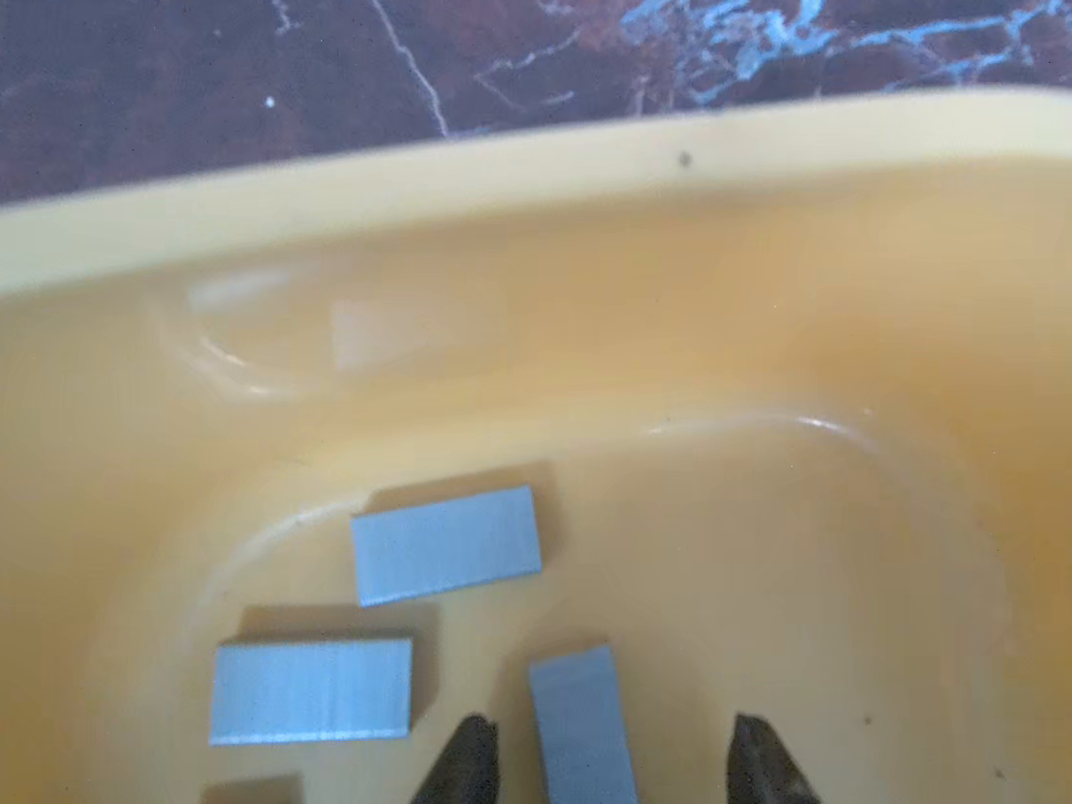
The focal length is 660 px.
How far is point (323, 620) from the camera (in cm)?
9.9
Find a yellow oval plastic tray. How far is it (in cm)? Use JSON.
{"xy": [608, 158], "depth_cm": 4.8}
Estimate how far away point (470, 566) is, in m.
0.098
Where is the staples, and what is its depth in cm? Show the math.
Pixel: (585, 755)
Edges: (541, 765), (629, 750)
Span in the image = sqrt((629 - 541)^2 + (765 - 750)^2) = 89 px
Physical span: about 1.3 cm
Distance from the camera = focal length * physical span / span in the image = 660 * 1.3 / 89 = 9.6 cm
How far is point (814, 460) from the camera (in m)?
0.110
